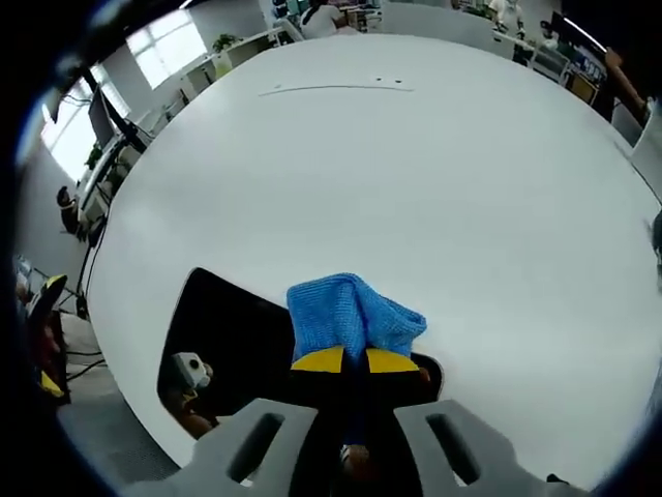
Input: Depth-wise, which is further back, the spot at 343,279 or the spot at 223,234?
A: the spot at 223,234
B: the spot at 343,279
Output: A: the spot at 223,234
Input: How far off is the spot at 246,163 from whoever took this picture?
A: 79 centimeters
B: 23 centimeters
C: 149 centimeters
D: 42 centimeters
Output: B: 23 centimeters
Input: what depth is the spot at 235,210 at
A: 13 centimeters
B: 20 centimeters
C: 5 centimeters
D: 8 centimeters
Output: B: 20 centimeters
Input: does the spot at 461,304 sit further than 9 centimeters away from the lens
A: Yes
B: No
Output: A: Yes
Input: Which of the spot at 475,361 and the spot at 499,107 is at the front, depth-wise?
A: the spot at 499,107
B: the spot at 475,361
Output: B: the spot at 475,361
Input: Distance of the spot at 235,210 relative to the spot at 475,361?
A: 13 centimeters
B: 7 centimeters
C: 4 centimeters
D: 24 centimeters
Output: D: 24 centimeters
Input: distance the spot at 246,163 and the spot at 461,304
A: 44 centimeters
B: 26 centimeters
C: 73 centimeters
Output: B: 26 centimeters
